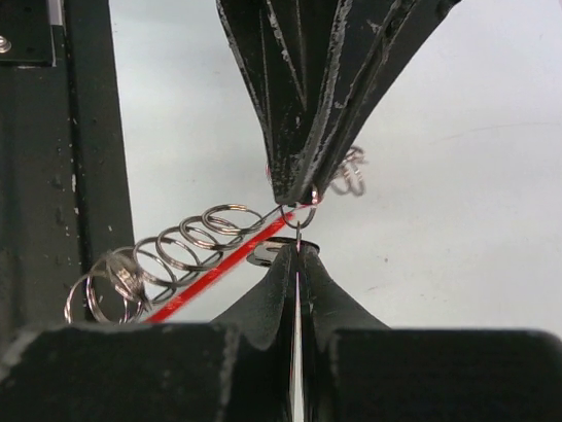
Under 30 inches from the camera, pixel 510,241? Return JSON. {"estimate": true}
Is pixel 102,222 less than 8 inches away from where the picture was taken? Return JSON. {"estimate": false}
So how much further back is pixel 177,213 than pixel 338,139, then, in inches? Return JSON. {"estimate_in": 9.6}
